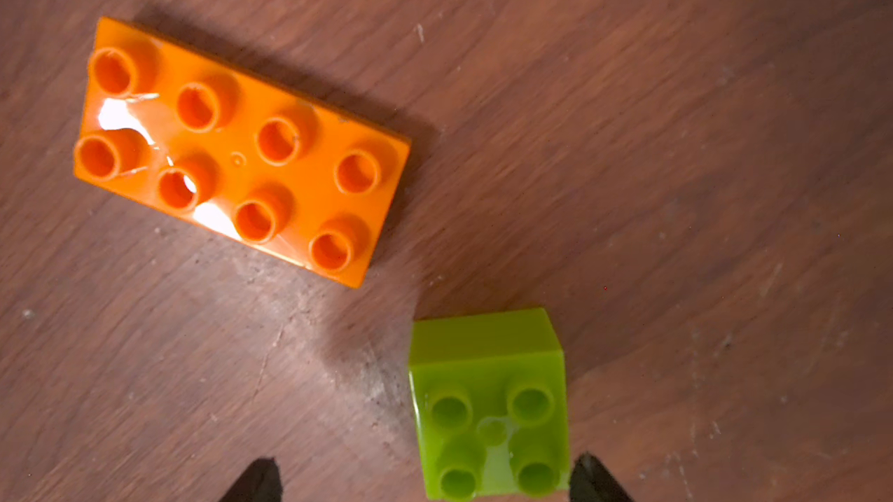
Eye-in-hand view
(1) Picture this frame reflected across its horizontal center line. On which side of the orange brick at column 240, row 152, right or left, does the small green brick at column 488, row 411 land?
Solution: right
(2) In the image, which direction should the orange brick at column 240, row 152 be nudged to increase its distance from the small green brick at column 488, row 411, right or left?
Solution: left
(3) If the picture loses rows of pixels from its bottom, does the orange brick at column 240, row 152 outlast the small green brick at column 488, row 411?
Solution: yes
